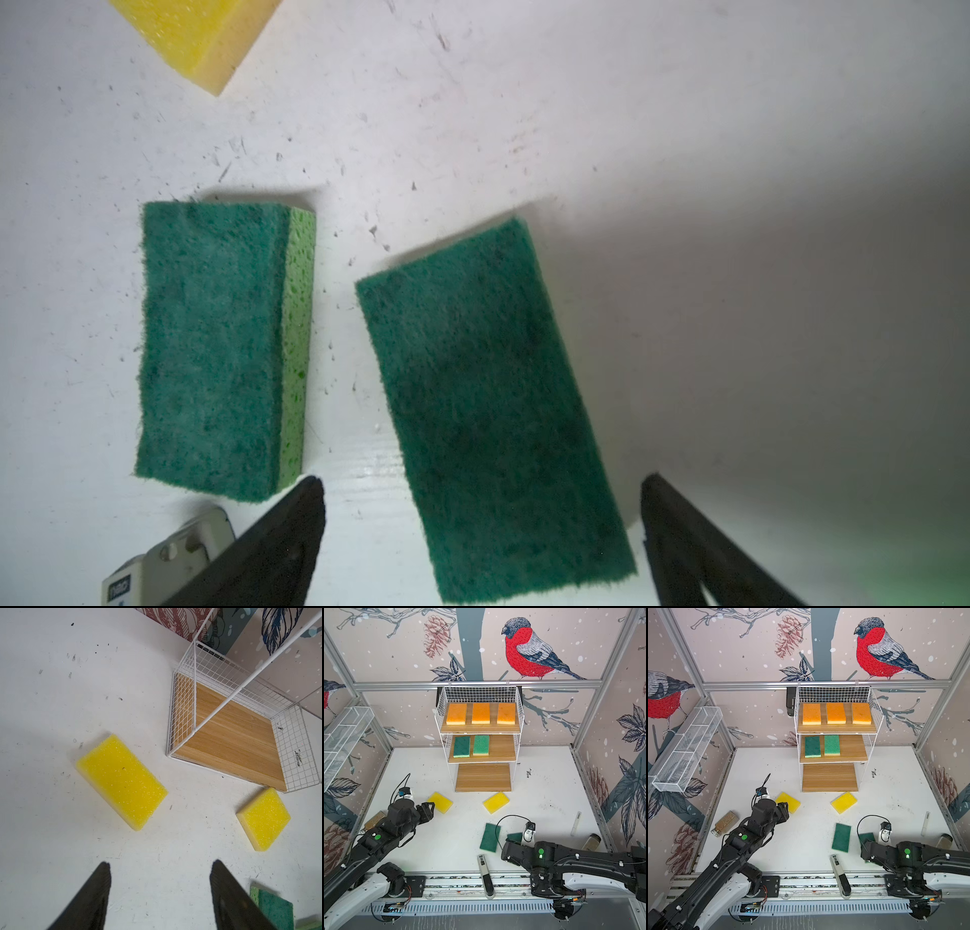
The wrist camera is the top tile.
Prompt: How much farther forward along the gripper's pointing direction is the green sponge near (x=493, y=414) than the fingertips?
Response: About 1.0 inches.

